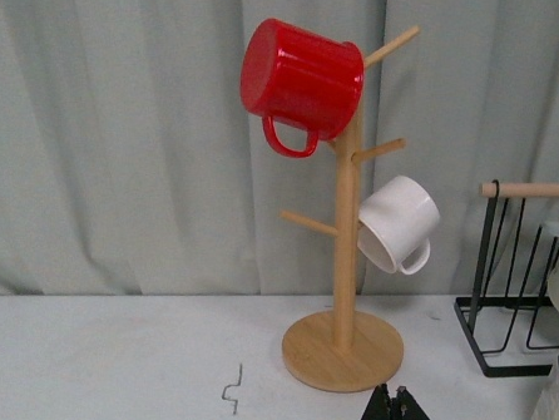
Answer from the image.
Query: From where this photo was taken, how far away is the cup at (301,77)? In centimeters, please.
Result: About 34.0 cm.
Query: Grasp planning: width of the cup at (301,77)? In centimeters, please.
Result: About 8.8 cm.
